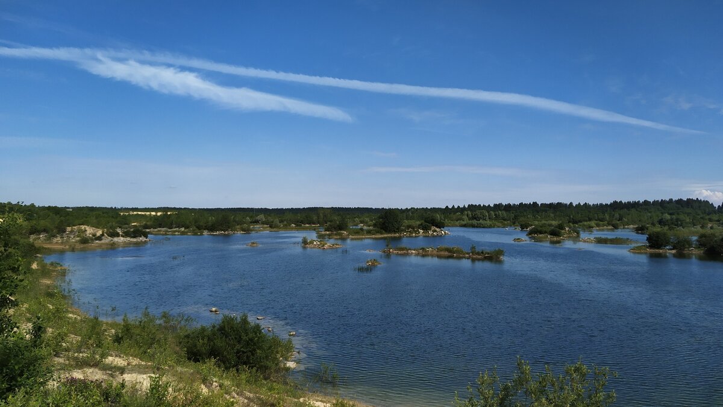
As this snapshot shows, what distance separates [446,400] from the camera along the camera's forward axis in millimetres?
16484

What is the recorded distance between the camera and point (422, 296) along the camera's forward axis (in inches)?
1468

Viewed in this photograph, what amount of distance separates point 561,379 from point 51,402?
12.1m

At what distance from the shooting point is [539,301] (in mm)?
35406

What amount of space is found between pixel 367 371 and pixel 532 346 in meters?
9.81

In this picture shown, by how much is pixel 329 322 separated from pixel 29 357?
20.2 m

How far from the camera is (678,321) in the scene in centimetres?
2934

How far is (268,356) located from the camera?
17547mm

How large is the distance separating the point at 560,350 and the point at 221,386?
58.5ft

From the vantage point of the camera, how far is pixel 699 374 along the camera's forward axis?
19.8 meters

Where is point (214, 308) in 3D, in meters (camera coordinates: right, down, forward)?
(-10.64, 7.57, 30.81)

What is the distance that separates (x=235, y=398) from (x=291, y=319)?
16.7m

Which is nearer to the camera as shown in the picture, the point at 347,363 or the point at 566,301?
the point at 347,363

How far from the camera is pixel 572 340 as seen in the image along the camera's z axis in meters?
24.4

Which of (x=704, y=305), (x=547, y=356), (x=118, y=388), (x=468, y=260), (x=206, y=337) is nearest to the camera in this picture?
(x=118, y=388)

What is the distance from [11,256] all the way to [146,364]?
19.8 ft

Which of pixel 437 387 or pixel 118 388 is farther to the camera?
pixel 437 387

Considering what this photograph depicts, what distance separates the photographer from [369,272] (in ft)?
172

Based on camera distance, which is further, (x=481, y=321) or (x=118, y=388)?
(x=481, y=321)

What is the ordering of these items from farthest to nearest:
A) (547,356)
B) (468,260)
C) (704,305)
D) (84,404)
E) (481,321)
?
1. (468,260)
2. (704,305)
3. (481,321)
4. (547,356)
5. (84,404)

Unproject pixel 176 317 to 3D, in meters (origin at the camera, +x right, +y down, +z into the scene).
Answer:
(-11.58, 7.14, 26.75)

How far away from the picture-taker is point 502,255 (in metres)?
67.7

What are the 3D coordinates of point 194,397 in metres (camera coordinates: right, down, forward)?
(-4.31, 4.99, 11.00)
